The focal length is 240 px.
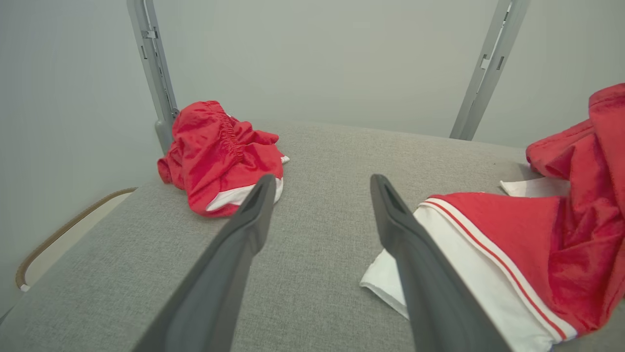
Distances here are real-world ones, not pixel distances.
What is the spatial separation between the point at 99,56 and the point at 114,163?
259 mm

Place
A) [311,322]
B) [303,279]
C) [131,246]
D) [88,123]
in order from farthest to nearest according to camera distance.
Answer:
[88,123], [131,246], [303,279], [311,322]

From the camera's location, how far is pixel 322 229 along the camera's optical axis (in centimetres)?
25.0

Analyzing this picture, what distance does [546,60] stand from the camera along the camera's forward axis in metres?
0.609

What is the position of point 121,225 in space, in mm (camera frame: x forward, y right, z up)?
(259, -212, -62)

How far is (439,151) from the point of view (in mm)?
404

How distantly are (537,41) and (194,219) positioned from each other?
34.81 inches

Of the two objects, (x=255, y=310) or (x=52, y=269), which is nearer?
(x=255, y=310)

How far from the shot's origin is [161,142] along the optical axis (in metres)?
0.764

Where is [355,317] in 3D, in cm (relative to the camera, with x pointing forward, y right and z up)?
(18.7, 3.5, -11.7)

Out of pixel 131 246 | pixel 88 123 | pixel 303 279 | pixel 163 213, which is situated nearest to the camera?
pixel 303 279

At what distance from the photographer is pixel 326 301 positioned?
195 mm

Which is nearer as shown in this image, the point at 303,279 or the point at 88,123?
the point at 303,279

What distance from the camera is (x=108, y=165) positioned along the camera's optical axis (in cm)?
59.5

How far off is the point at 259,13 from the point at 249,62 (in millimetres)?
140

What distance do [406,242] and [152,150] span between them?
33.57 inches

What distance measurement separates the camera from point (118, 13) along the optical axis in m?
0.554

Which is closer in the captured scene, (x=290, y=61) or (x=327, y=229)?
(x=327, y=229)

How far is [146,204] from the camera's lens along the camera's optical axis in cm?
28.4

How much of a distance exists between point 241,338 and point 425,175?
0.952 ft

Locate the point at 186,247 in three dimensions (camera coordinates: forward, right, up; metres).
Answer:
(0.230, -0.122, -0.077)

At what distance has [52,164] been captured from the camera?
18.37 inches

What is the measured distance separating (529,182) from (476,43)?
47.6 cm
